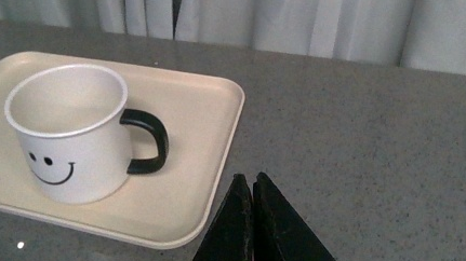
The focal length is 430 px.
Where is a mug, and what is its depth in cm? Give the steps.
Location: (68, 117)
Edge pixels: (57, 67), (117, 188)
Size in pixels = sqrt((117 - 57)**2 + (188 - 67)**2) = 135 px
Physical size ~ 11.6 cm
Distance from the camera = focal length * physical size / size in pixels = 430 * 11.6 / 135 = 36.9 cm
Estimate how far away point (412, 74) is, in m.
0.524
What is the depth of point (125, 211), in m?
0.356
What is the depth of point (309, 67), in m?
0.542
